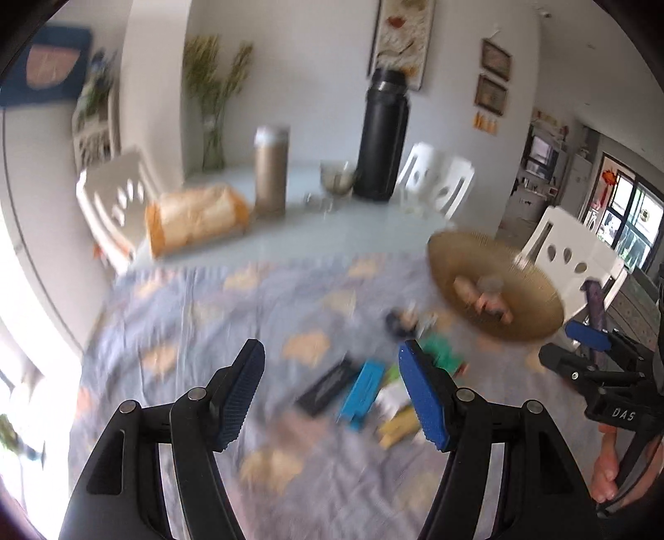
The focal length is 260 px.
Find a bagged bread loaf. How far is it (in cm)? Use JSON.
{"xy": [195, 220], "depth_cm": 39.2}
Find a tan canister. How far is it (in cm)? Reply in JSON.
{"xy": [272, 170], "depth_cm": 47.3}
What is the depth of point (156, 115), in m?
0.55
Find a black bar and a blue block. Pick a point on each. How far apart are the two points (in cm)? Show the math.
Black bar: pixel (328, 386), depth ~ 23.8 cm
Blue block: pixel (361, 393), depth ~ 23.4 cm
Gap across the image ~ 3.3 cm
Depth gap = 23.8 - 23.4 = 0.4 cm
Total distance = sqrt(gap across the image**2 + depth gap**2) = sqrt(3.3**2 + 0.4**2) = 3.3 cm
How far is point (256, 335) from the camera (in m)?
0.29
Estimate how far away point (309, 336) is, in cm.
30.0
